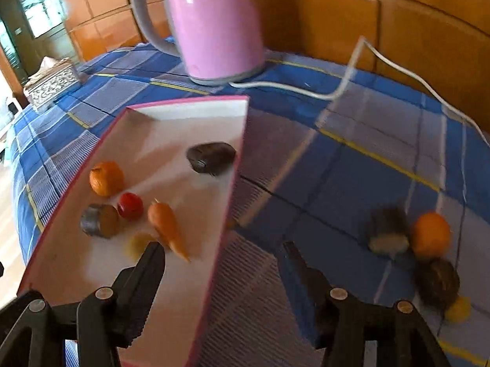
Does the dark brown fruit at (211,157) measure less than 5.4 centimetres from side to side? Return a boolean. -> True
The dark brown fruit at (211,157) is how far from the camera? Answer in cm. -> 22.5 centimetres.
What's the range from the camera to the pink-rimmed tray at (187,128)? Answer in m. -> 0.308 metres.
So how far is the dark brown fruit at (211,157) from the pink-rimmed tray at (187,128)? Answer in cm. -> 10.1 centimetres.
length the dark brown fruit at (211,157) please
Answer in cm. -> 4.7 centimetres.
